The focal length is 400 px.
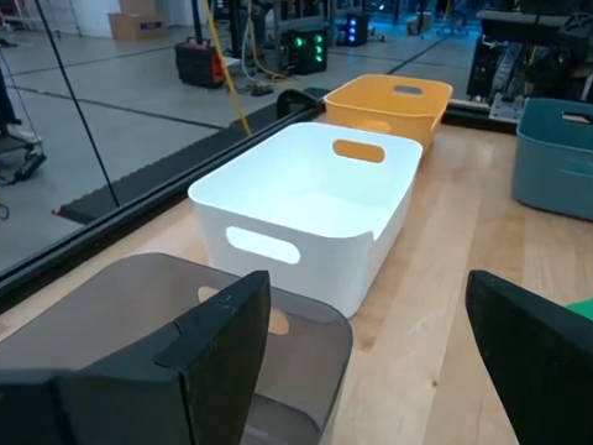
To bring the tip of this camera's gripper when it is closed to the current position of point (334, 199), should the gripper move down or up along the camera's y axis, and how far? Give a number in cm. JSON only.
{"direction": "up", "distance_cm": 4.5}

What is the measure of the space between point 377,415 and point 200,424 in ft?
0.62

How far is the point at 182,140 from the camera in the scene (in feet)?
9.55

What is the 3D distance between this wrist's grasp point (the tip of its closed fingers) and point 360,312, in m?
0.20

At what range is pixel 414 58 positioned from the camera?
4.69 metres

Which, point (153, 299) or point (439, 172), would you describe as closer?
point (153, 299)

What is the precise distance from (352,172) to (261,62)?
476.3 cm

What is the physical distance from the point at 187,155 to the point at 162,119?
32.09 inches

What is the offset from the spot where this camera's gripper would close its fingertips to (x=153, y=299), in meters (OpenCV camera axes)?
(-0.096, 0.022, 0.115)

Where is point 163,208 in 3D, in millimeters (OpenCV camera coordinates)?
(-136, -15, 427)

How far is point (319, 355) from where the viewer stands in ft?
0.60

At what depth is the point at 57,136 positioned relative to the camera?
2.96 metres

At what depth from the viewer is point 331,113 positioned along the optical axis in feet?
1.65

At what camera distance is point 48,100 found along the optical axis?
3.64 metres

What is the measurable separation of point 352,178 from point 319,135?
0.188ft

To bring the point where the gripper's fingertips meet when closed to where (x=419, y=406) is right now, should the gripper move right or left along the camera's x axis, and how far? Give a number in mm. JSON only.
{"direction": "right", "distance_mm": 53}

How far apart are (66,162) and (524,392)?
291.6cm

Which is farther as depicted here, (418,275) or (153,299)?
(418,275)

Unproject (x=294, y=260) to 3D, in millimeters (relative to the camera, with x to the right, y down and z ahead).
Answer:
(-1, 26, 273)

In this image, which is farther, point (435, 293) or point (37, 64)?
point (37, 64)

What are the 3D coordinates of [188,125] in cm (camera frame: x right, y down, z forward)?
(-82.3, -74.6, 316.7)

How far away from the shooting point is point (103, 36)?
558.2 centimetres

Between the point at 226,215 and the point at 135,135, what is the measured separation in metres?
2.99

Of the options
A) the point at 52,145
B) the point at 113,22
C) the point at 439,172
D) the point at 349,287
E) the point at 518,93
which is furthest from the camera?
the point at 113,22

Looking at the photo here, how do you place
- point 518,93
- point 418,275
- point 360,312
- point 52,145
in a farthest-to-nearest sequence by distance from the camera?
point 52,145, point 518,93, point 418,275, point 360,312

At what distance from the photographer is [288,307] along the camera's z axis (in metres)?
0.20

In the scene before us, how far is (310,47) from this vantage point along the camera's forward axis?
4.74 metres
